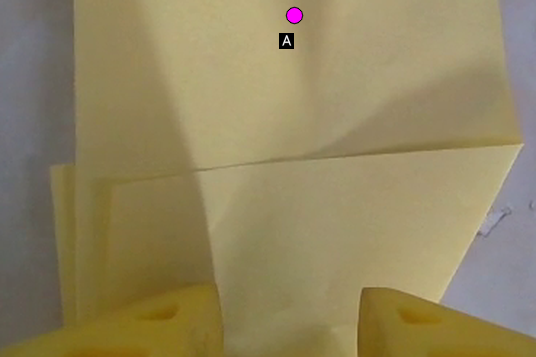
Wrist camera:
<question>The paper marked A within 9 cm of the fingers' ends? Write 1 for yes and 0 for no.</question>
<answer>1</answer>
